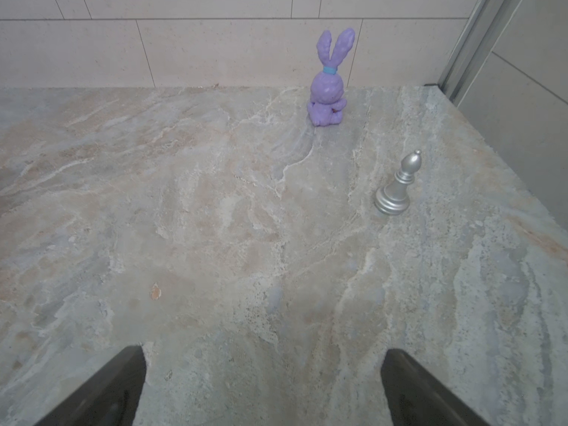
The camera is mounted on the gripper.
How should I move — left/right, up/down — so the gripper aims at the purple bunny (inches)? right 3 / up 3
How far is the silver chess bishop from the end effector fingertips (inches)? 7
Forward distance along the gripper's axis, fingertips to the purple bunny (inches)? 9
